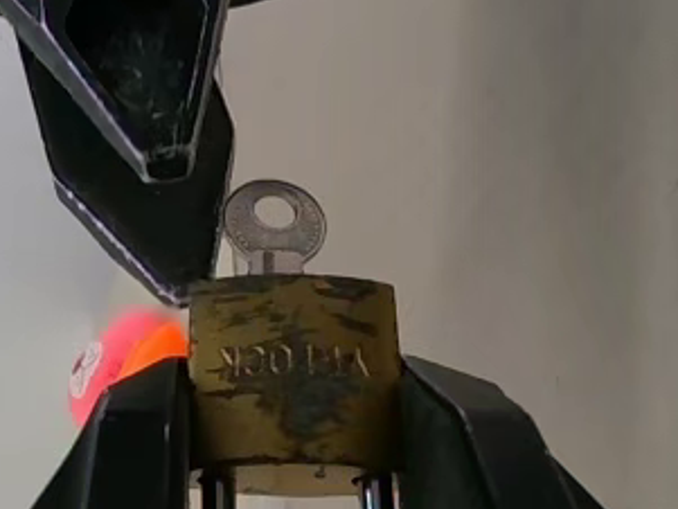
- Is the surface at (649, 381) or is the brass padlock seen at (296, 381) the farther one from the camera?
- the surface at (649, 381)
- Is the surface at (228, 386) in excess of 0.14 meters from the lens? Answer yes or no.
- no
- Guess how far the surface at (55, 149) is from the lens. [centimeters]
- 11.8 centimeters
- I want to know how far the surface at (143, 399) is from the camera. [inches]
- 3.5 inches
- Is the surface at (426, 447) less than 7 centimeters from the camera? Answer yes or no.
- no
